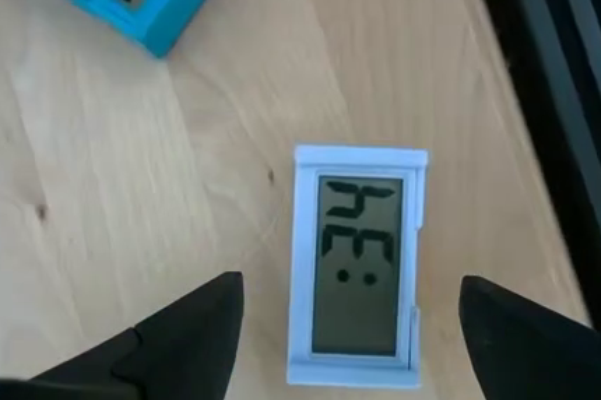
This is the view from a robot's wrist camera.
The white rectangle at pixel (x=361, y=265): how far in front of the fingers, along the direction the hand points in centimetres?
1 centimeter
